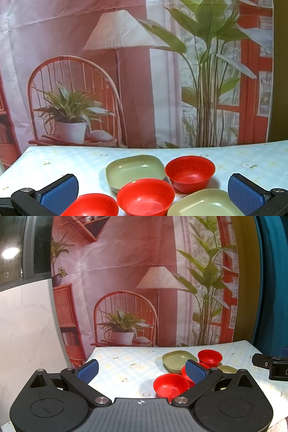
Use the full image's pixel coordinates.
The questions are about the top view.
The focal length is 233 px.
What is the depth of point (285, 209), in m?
0.071
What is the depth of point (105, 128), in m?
0.850
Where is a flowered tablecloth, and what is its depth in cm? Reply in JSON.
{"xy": [272, 162], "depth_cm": 59.9}
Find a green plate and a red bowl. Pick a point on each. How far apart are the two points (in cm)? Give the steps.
Green plate: at (135, 171), depth ≈ 62.5 cm
Red bowl: at (190, 173), depth ≈ 56.9 cm
Difference across the image ≈ 14.4 cm
Depth difference = 62.5 - 56.9 = 5.6 cm
Total distance = sqrt(difference across the image^2 + depth difference^2) = sqrt(14.4^2 + 5.6^2) = 15.5 cm
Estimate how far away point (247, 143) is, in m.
0.758
